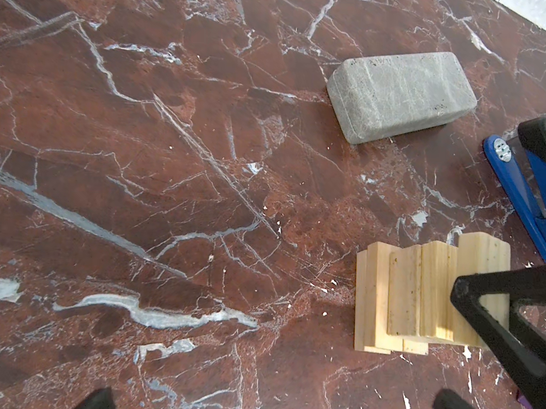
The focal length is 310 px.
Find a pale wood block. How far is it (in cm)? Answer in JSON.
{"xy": [404, 271], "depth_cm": 23.0}
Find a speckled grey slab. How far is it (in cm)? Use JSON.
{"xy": [392, 95], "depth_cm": 29.0}
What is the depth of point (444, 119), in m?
0.329
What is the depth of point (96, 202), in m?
0.210
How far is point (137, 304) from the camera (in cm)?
20.3
